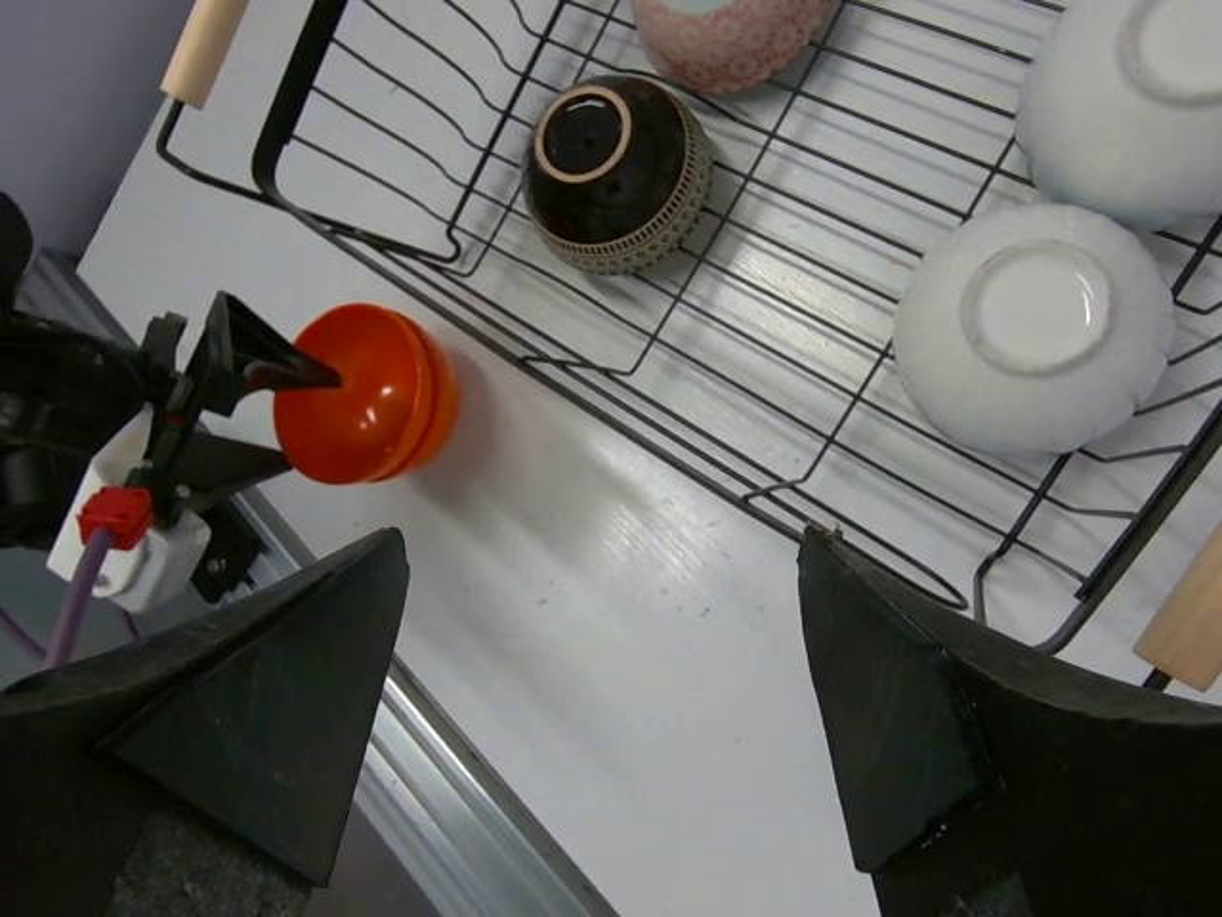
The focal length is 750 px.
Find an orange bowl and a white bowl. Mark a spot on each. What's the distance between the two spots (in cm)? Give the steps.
Orange bowl: pixel (346, 434), depth ≈ 49.5 cm
White bowl: pixel (1037, 319), depth ≈ 30.2 cm
Offset in the image plane ≈ 35.4 cm
Depth offset = 49.5 - 30.2 = 19.3 cm
Straight-line distance = √(offset in the image plane² + depth offset²) = √(35.4² + 19.3²) = 40.3 cm
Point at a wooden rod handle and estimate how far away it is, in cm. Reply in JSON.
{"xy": [205, 42], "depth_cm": 34.1}
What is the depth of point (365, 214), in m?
0.55
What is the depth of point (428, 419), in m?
0.45
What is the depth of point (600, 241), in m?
0.41
